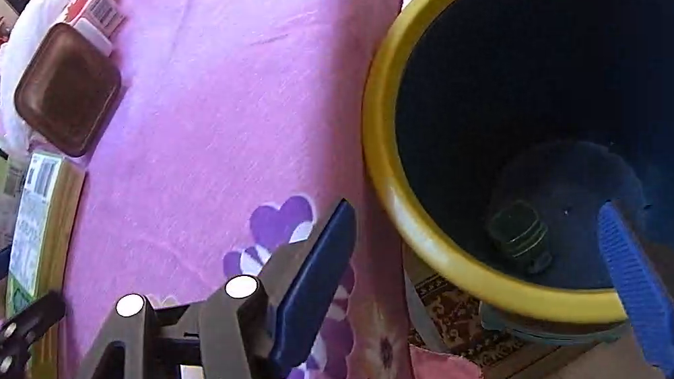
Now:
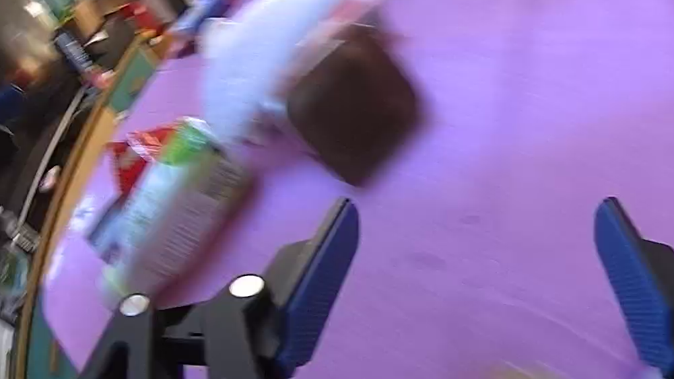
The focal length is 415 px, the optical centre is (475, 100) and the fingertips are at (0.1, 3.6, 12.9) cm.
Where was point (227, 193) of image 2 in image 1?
[18, 189]
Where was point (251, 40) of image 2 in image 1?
[13, 55]
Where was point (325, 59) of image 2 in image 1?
[39, 58]
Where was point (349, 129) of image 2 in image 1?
[72, 112]
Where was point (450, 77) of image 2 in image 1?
[149, 44]
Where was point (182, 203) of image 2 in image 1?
out of view
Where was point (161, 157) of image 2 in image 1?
out of view
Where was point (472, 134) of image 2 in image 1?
[145, 91]
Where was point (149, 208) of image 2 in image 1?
out of view
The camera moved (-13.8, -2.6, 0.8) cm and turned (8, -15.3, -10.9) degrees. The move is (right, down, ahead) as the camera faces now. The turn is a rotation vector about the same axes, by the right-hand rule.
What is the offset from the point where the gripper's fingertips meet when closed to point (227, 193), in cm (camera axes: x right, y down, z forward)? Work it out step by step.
Same point in image 1: (18, 189)
Lens distortion: too large to triangulate
Estimated depth ≈ 22.4 cm
Right of the camera ≈ -15.7 cm
Down from the camera ≈ 5.9 cm
Offset = (right, down, depth) - fingertips = (-15.7, 5.9, 22.4) - (0.1, 3.6, 12.9) = (-15.8, 2.3, 9.5) cm
Between the fingers? no
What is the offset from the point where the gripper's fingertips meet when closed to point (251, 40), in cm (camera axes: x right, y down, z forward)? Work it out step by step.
Same point in image 1: (13, 55)
Lens distortion: too large to triangulate
Estimated depth ≈ 23.7 cm
Right of the camera ≈ -14.4 cm
Down from the camera ≈ -3.9 cm
Offset = (right, down, depth) - fingertips = (-14.4, -3.9, 23.7) - (0.1, 3.6, 12.9) = (-14.5, -7.5, 10.8) cm
Between the fingers? no
